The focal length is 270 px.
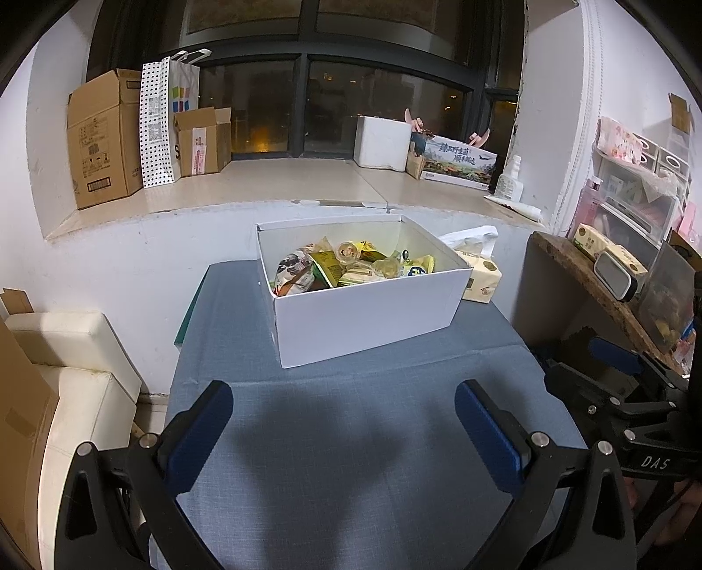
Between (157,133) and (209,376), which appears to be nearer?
(209,376)

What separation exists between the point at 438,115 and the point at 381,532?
1.257 m

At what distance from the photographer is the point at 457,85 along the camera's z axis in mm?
761

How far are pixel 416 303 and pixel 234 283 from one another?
1.082 feet

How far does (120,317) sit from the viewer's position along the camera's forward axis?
0.552 meters

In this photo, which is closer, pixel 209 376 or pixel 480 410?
pixel 480 410

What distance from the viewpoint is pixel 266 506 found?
20.3cm

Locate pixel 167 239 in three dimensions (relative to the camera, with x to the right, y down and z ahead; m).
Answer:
(-0.377, -0.136, 0.467)

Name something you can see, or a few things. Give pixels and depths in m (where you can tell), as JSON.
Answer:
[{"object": "cream seat", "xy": [66, 378]}, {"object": "yellow tissue pack", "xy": [481, 278], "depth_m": 0.466}, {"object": "window ledge", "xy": [272, 183]}, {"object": "blue-grey cloth", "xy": [351, 460], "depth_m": 0.256}, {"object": "white cardboard box", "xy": [363, 316], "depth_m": 0.335}]

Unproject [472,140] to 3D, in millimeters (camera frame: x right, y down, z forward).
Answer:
(459, -594, 775)

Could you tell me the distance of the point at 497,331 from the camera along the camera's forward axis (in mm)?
440

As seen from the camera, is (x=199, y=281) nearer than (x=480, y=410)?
No

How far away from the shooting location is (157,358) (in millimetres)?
673

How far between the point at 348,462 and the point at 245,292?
13.10 inches

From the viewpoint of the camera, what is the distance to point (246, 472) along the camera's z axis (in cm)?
22.9

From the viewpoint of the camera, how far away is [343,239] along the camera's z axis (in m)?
0.488

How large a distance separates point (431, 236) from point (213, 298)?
0.397 m

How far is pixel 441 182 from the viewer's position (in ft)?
2.655
